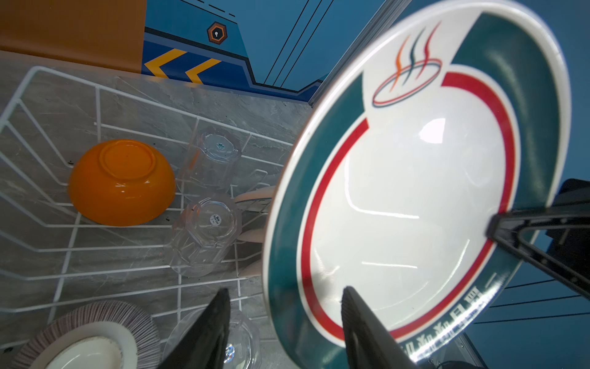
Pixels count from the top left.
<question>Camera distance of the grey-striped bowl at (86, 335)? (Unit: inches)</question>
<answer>approximately 6.7 inches</answer>
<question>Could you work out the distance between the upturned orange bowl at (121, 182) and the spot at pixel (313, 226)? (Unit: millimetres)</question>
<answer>approximately 260 millimetres</answer>
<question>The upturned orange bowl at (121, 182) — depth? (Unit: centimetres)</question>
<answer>approximately 24.2 centimetres</answer>
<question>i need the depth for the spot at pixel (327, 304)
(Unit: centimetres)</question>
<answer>approximately 10.5 centimetres</answer>
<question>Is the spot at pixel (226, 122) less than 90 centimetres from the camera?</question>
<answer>yes</answer>
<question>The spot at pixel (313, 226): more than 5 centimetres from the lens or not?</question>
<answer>yes</answer>
